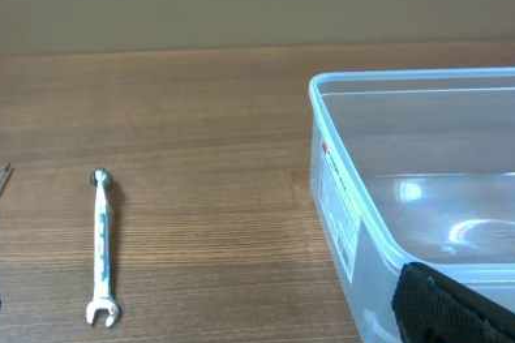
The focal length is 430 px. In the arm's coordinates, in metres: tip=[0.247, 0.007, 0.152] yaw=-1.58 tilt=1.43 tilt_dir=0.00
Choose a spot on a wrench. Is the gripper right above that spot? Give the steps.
Wrench: at (103, 301)
Going straight down, the gripper lands: below the image
Offset right in the image ≈ -0.066 m
Offset up in the image ≈ 0.103 m
Image right, in the arm's axes = (cos(yaw), sin(yaw)) = (cos(-1.58), sin(-1.58)) = (-0.009, -1.000)
Image up, in the arm's axes = (-sin(yaw), cos(yaw)) = (1.000, -0.009)
Move = offset right × image right + offset up × image up = -0.066 × (-0.009, -1.000) + 0.103 × (1.000, -0.009) = (0.104, 0.065) m
Target = tip + move = (0.247, 0.007) + (0.104, 0.065) = (0.351, 0.072) m
Length of the move = √(0.104² + 0.065²) = 0.123 m
Lined up (within 0.02 m)? 0.123 ≥ 0.02, so no
